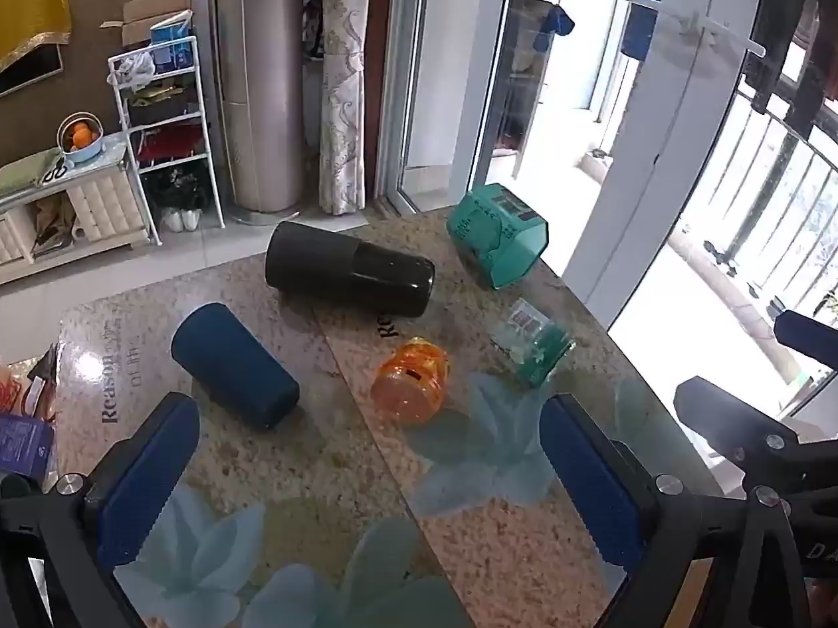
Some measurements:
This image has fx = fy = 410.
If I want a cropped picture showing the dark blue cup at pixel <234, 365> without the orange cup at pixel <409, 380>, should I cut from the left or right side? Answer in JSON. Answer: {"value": "right"}
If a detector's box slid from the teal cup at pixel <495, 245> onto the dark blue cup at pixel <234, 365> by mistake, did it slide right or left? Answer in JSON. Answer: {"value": "left"}
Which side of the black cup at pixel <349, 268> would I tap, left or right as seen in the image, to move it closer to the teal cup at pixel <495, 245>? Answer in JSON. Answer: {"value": "left"}
